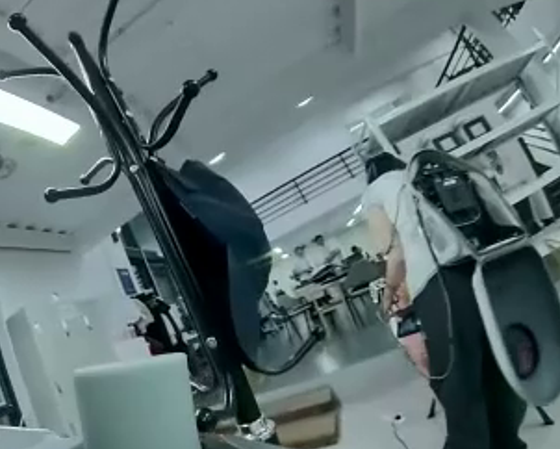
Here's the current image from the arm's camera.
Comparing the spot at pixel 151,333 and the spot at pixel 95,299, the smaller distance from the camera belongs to the spot at pixel 95,299.
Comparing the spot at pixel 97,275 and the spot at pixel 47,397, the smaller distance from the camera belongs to the spot at pixel 47,397.
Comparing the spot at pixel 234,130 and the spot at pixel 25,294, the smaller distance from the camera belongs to the spot at pixel 25,294.
